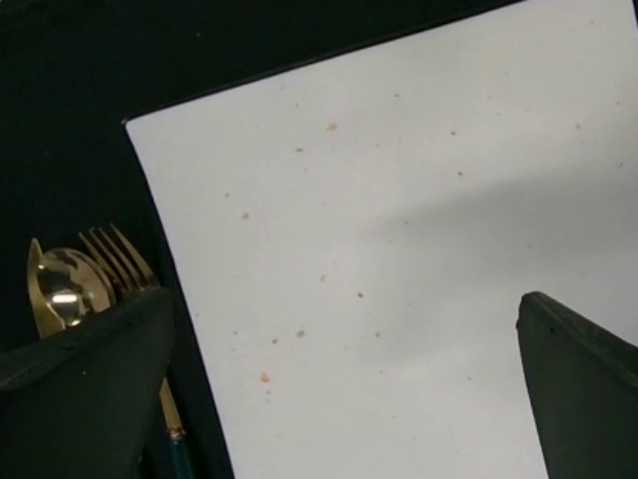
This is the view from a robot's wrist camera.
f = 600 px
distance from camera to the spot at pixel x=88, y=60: 29 cm.
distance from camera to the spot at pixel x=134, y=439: 13 cm.
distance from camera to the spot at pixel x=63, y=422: 10 cm.
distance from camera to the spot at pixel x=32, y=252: 31 cm.
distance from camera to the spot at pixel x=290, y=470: 28 cm.
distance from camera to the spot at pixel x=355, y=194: 26 cm.
